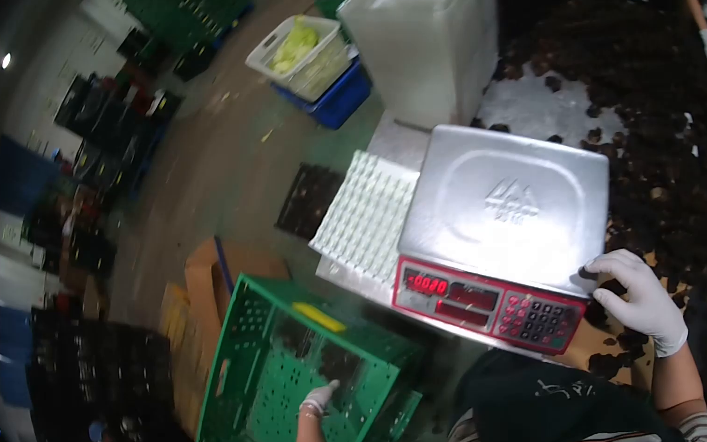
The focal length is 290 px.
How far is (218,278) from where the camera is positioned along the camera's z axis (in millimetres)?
1159

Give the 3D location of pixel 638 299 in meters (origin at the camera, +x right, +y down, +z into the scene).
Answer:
(0.290, 0.085, 0.176)

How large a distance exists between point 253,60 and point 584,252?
5.328 feet

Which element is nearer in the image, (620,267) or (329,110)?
(620,267)

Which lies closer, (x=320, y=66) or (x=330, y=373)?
(x=330, y=373)

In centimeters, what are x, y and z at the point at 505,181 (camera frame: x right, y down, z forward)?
(20.8, -5.5, 35.5)

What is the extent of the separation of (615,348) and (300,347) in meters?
0.657

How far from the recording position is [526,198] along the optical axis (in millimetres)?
338

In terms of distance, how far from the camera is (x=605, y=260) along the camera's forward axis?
22.2cm

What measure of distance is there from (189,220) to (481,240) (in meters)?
2.004

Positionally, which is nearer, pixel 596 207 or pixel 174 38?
pixel 596 207

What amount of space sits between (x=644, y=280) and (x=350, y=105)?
147.1cm

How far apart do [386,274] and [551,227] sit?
0.942 ft

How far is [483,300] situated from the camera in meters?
0.365

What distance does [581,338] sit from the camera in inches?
12.61

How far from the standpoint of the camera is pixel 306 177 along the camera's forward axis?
127.3 cm

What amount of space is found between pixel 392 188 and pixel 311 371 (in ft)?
1.596

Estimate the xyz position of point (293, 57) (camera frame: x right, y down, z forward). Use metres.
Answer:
(-0.320, -0.816, 1.254)

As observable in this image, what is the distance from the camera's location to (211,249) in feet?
3.906

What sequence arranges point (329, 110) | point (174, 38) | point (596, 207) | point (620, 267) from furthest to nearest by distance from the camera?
point (174, 38)
point (329, 110)
point (596, 207)
point (620, 267)

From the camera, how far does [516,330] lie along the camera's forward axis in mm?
343

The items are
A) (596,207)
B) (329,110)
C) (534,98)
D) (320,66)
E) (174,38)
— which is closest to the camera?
(596,207)

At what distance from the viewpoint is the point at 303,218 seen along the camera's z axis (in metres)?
1.206
